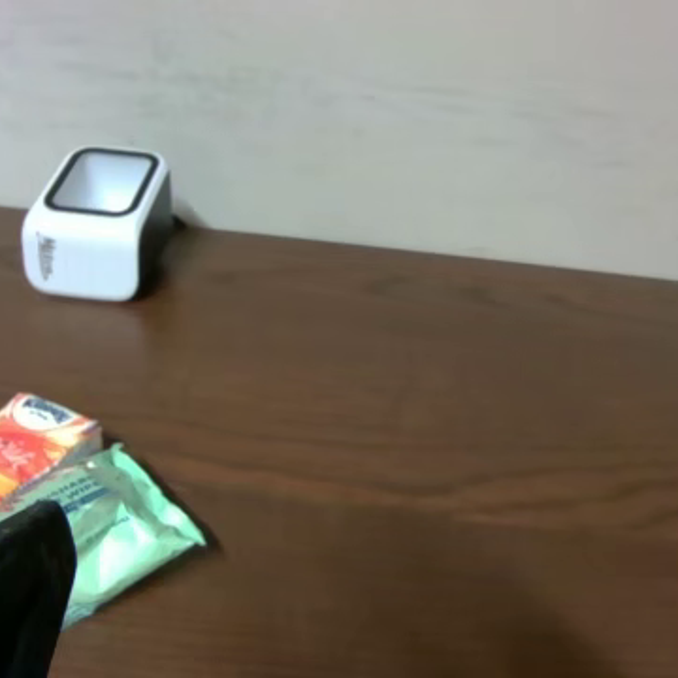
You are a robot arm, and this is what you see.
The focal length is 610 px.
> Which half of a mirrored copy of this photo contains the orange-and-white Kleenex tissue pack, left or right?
Right
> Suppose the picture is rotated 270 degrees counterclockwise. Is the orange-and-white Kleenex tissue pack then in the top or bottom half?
Top
